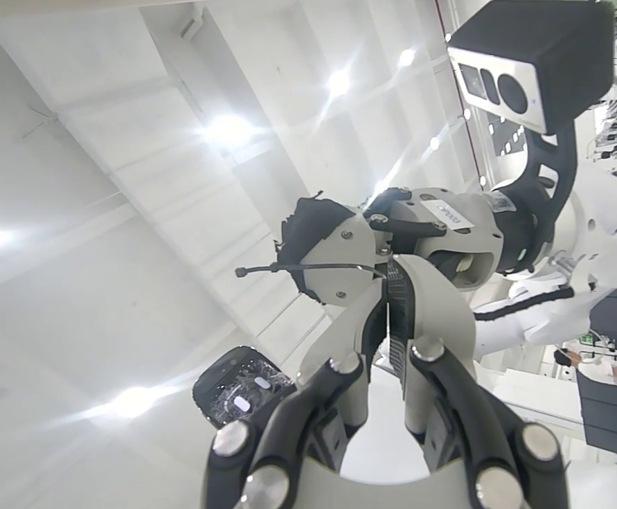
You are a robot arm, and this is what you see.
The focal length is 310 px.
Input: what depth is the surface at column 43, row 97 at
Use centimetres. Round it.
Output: 243 centimetres.
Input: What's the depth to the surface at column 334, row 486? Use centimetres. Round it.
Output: 6 centimetres.
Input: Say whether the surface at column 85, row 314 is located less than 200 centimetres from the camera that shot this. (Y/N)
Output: N.
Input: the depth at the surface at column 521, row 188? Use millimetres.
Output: 190 millimetres.
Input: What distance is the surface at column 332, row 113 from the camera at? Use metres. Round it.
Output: 4.33 metres.
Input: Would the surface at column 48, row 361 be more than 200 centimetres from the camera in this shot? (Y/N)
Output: Y.
